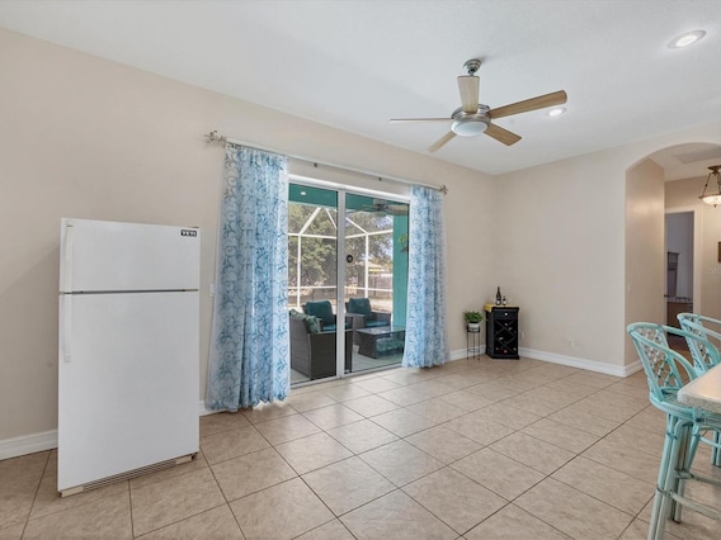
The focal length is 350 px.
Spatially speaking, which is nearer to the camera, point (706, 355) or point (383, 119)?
point (706, 355)

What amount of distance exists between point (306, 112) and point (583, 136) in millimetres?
3278

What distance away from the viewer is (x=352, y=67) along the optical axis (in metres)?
2.84

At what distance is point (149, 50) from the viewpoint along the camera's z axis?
2.61 meters

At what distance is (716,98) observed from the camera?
3393mm

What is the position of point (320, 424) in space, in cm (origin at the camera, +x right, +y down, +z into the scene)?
(-35, 134, 305)

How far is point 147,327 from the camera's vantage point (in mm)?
2228

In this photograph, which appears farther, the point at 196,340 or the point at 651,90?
the point at 651,90

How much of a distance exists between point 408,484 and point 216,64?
338 cm

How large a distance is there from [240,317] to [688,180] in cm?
758

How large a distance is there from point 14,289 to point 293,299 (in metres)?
2.30

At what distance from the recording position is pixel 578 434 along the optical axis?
2.96m

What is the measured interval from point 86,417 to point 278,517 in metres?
1.27

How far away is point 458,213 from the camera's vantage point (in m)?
5.41

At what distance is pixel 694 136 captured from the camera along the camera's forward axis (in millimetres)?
4066

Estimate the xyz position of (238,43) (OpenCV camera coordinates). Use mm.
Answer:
(-897, -1650, 2533)

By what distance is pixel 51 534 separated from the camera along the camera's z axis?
5.60 ft

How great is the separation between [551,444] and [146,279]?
125 inches

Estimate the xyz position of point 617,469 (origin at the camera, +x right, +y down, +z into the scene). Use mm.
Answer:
(1722, 1343, 2439)

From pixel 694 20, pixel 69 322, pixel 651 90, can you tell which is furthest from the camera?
pixel 651 90

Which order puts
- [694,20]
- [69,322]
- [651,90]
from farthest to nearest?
[651,90] → [694,20] → [69,322]

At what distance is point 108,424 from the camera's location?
6.85 ft

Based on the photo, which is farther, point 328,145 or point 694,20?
point 328,145
